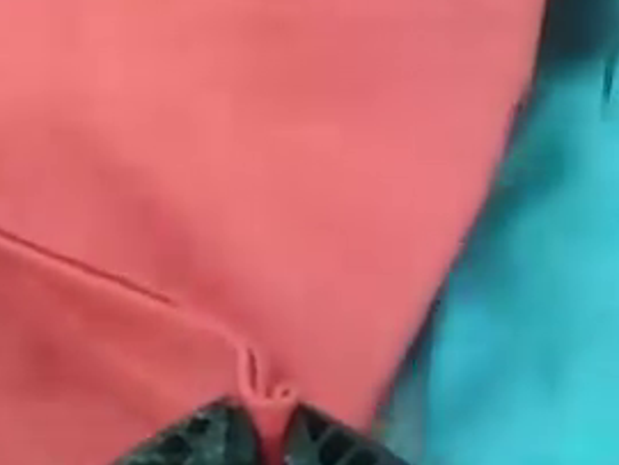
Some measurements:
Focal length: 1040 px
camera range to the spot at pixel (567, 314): 0.21 m.
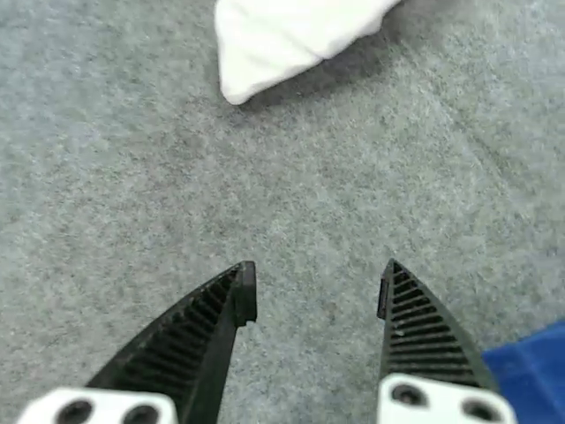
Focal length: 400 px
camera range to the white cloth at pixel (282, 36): 0.19 m.
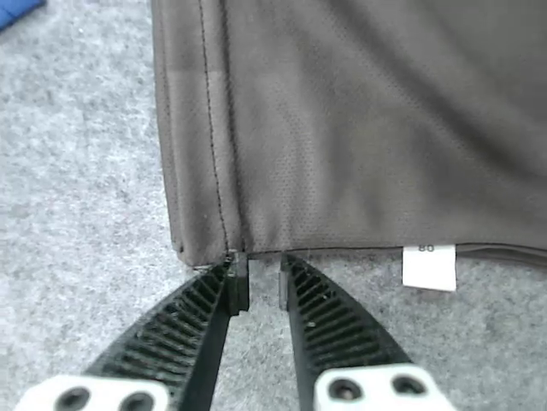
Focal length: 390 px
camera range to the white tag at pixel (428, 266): 0.13 m.
